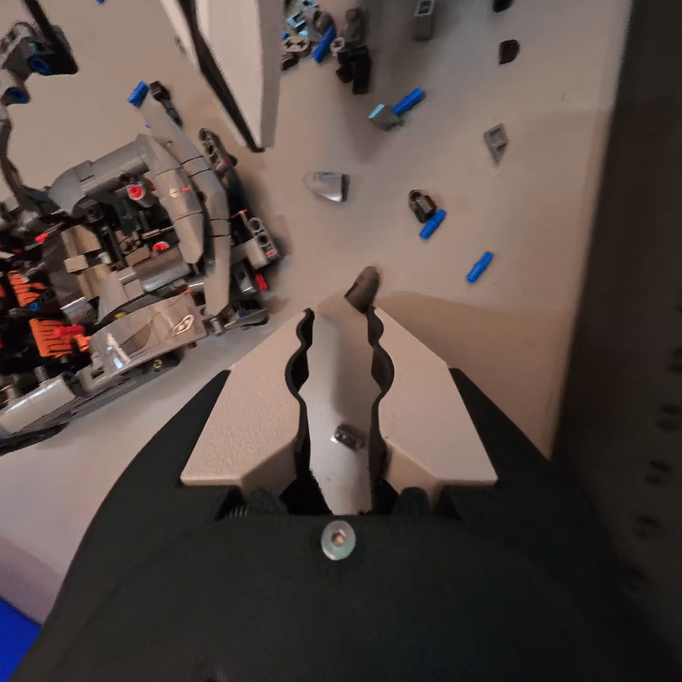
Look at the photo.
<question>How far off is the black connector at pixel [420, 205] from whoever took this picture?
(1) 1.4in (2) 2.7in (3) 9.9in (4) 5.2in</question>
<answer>(4)</answer>
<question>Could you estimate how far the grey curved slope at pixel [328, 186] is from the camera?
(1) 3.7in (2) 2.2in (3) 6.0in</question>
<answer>(3)</answer>
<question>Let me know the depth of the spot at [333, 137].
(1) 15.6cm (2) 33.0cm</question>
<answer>(1)</answer>
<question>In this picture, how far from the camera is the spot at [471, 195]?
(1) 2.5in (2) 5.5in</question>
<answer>(2)</answer>
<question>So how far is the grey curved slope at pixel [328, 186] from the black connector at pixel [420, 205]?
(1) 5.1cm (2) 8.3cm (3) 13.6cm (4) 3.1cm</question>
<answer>(1)</answer>
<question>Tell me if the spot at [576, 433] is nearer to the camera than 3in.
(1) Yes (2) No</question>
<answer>(2)</answer>
